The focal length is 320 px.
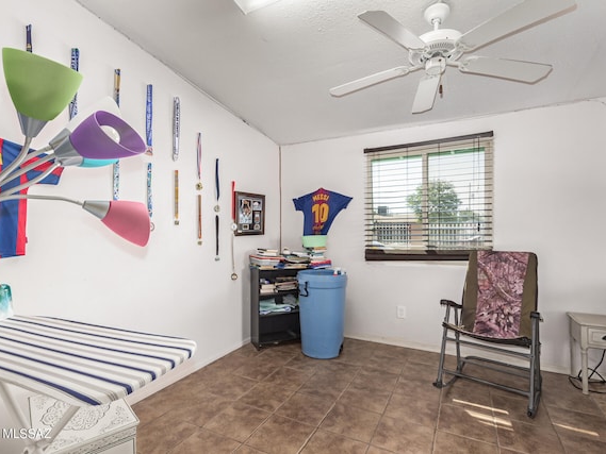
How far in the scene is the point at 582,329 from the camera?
7.42 feet

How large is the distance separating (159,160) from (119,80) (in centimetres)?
55

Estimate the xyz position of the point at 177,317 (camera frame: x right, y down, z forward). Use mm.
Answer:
(-964, 693, 2468)

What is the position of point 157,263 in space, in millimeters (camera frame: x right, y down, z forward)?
(-1050, 260, 2317)

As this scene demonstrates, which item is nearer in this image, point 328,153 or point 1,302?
point 1,302

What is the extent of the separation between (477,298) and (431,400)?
88 centimetres

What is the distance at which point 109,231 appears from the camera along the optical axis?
1.99 meters

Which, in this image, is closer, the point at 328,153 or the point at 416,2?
the point at 416,2

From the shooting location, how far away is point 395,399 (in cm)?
222

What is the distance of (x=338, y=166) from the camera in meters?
3.55

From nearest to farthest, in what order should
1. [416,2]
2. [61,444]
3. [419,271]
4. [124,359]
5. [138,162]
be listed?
1. [124,359]
2. [61,444]
3. [416,2]
4. [138,162]
5. [419,271]

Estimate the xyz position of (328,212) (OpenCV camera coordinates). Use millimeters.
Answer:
(279, -164, 3550)

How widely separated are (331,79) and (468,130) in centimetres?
142

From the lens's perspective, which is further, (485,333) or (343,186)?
(343,186)

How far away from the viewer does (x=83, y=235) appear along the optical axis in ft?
6.11

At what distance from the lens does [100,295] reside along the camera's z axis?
6.41 feet

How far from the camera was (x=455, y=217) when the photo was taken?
303 centimetres

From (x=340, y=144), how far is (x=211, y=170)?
4.82ft

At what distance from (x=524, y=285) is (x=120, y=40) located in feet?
10.8

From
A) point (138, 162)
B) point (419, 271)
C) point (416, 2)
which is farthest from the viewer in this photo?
point (419, 271)

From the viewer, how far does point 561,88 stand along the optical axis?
7.93 ft

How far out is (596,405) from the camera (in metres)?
2.15

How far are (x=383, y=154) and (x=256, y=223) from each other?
4.94 feet
